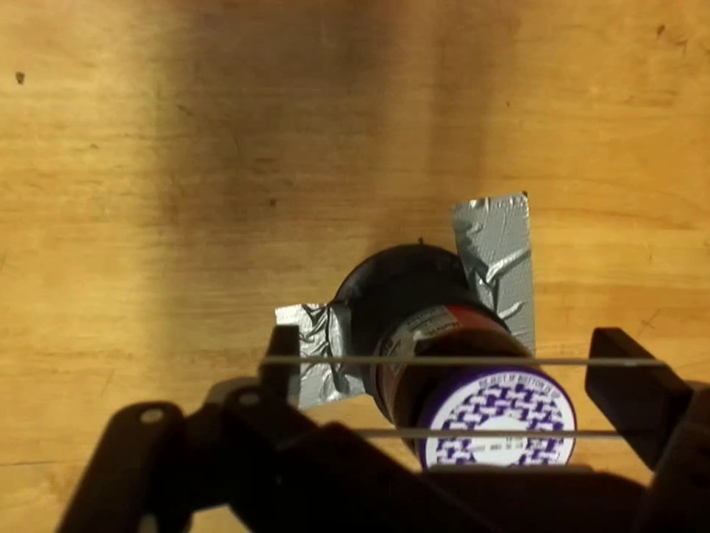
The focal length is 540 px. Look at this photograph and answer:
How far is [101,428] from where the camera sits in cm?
32.5

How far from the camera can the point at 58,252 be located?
0.977 feet

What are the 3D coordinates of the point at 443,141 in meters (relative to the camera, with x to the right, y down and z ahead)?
(0.051, -0.073, 0.317)

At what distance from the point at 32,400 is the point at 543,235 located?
0.323 m

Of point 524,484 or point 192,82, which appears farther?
point 192,82

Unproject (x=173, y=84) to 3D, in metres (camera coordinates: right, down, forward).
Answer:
(-0.096, -0.097, 0.287)

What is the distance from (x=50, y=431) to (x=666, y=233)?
40.3 cm

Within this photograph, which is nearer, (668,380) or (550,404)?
(668,380)

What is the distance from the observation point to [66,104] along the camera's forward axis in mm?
281

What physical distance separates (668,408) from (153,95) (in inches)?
10.65

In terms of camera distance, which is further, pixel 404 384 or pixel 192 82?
pixel 192 82

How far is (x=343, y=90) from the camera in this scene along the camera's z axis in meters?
0.302

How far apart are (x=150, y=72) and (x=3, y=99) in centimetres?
7.5

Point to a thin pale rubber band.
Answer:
(567,363)

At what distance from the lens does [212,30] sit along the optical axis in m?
0.284

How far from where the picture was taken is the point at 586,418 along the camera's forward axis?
0.379 metres

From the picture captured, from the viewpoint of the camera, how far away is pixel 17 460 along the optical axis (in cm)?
32.3

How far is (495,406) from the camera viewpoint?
21.0 centimetres
